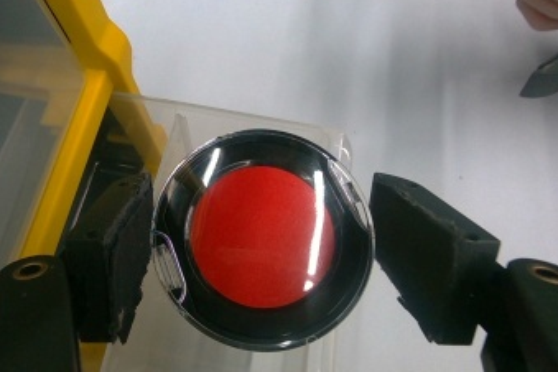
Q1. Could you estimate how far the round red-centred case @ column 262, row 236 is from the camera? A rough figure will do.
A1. approx. 9 cm

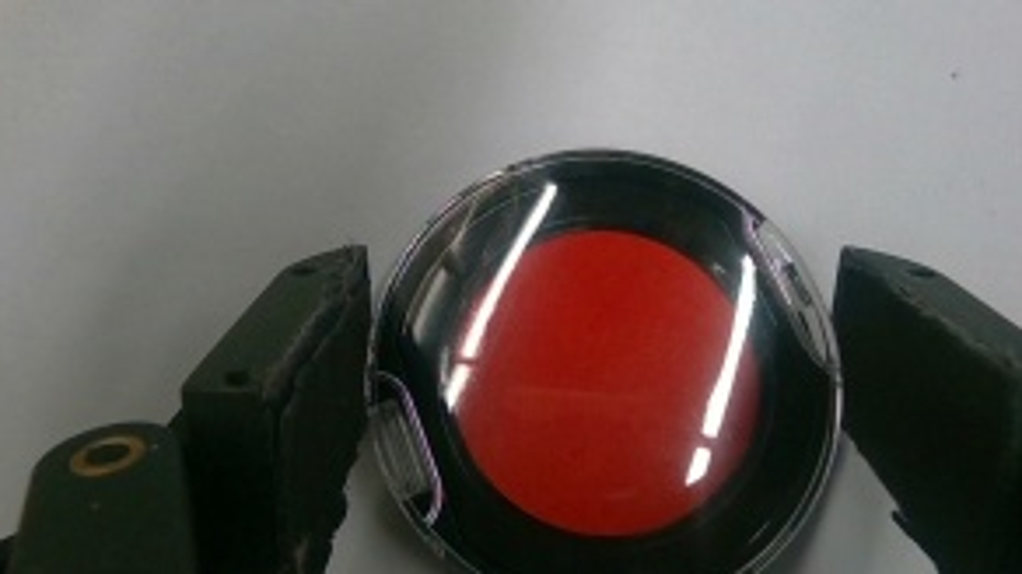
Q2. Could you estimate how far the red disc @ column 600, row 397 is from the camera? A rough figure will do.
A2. approx. 9 cm

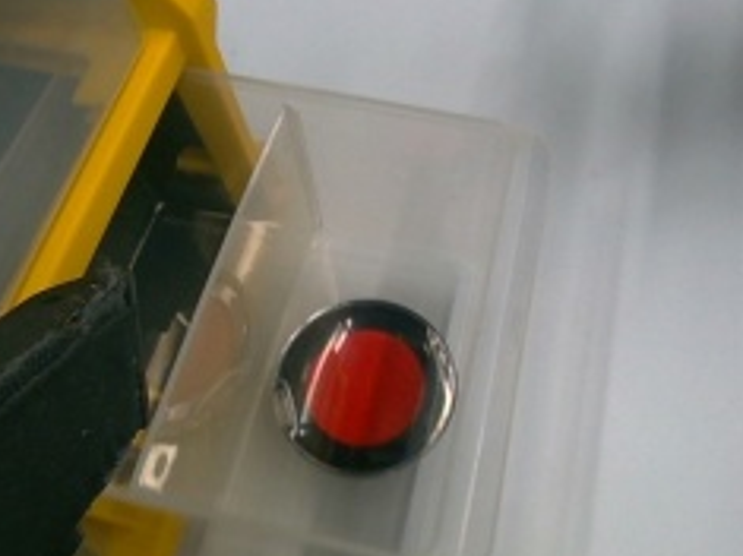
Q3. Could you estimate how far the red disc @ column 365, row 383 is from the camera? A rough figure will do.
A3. approx. 24 cm

